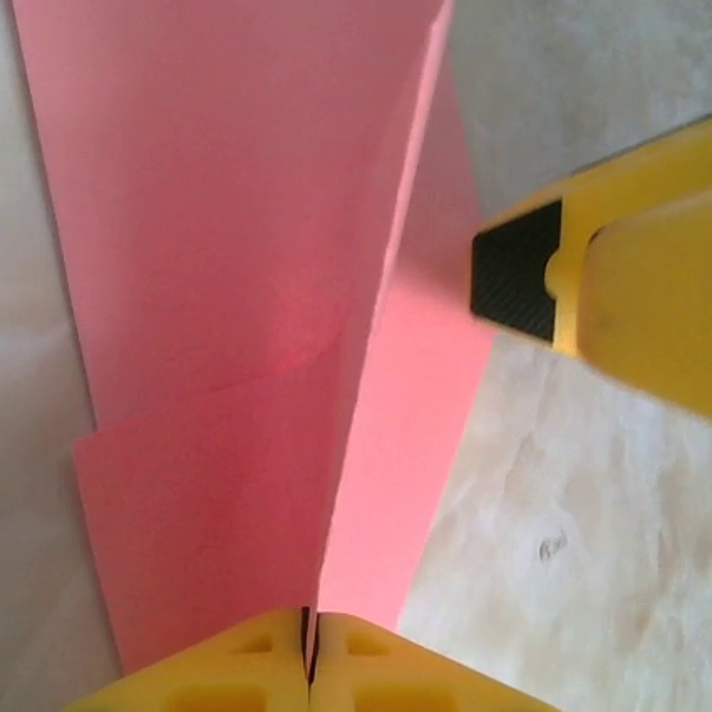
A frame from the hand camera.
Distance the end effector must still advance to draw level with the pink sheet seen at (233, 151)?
45 mm
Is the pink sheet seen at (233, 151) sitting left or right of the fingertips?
left
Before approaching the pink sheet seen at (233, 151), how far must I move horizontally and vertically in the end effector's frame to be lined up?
left 13 mm, then up 62 mm
